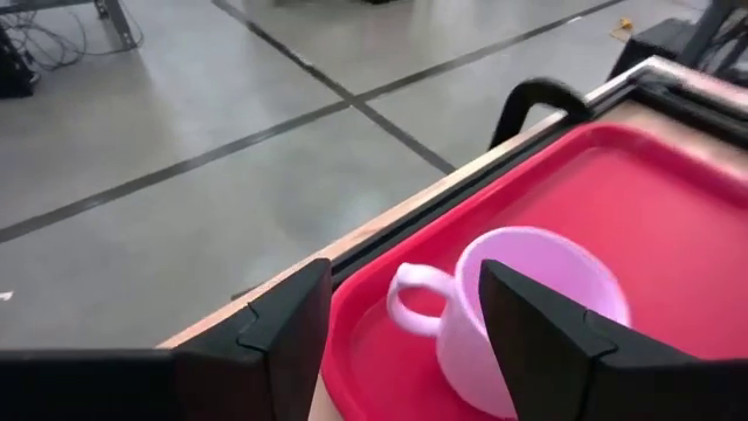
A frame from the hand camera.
Operator: If the camera were rotated 180 degrees about its viewing axis, would the mug seen at <535, 252> appear to the right of the gripper?
Robot: no
Operator: Suppose a robot must pull the mug seen at <535, 252>, not push it, so it lines up with the image centre. Which side of the mug seen at <535, 252> should the gripper hold, left or right?
Robot: left
Operator: Suppose a fan blew on the red tray seen at <645, 205> from the side that faces the centre of the picture. Which way would it get pushed, right or left?
Robot: right
